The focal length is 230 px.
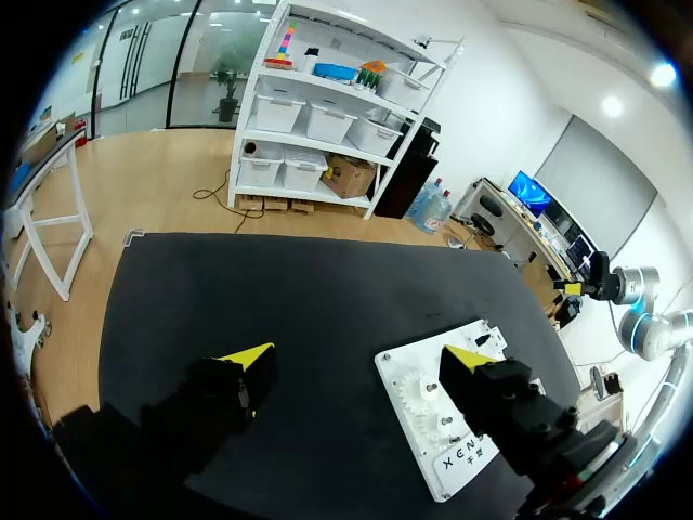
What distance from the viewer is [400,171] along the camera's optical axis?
1684mm

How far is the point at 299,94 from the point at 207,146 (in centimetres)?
119.0

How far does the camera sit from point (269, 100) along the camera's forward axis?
966 mm

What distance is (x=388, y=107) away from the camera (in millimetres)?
1179

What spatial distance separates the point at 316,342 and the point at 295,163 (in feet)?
4.460

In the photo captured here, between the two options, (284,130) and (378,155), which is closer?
(284,130)

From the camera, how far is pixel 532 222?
6.977 feet

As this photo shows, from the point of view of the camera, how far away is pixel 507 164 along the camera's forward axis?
221.6cm

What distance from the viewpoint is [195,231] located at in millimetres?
1100

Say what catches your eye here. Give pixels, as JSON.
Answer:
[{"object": "board", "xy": [454, 421]}]

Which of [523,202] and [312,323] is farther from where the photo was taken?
[523,202]

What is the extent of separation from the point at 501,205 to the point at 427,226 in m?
1.501

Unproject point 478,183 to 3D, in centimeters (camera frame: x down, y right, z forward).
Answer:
(-100.2, 149.1, 240.7)

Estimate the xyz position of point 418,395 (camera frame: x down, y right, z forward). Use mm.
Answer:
(163, 76, 243)

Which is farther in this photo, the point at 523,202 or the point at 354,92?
the point at 523,202

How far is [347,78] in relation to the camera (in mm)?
1029

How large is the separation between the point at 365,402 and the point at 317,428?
0.069 meters

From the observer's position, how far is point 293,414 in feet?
0.660
